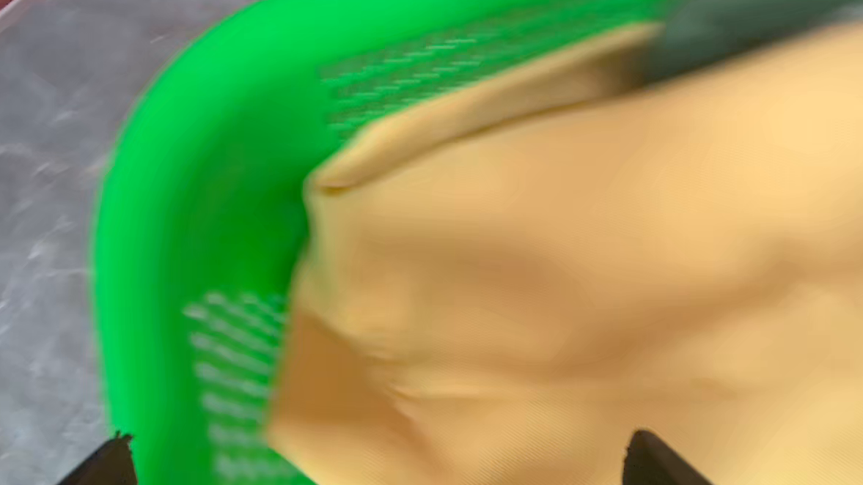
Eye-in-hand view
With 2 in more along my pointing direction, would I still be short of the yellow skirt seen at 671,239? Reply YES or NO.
YES
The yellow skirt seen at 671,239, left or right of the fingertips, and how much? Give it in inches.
right by 3.7
